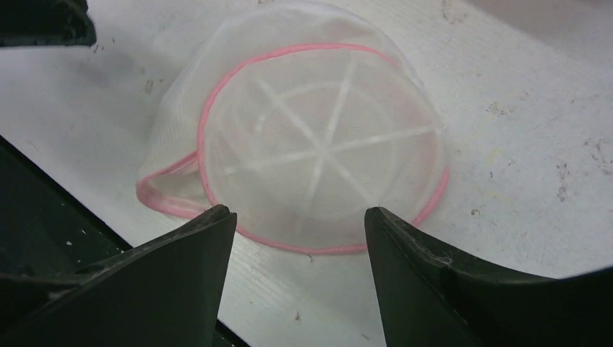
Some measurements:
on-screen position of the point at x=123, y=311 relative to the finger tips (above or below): below
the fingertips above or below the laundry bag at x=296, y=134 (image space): below
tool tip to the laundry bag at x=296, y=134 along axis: 2.5 inches
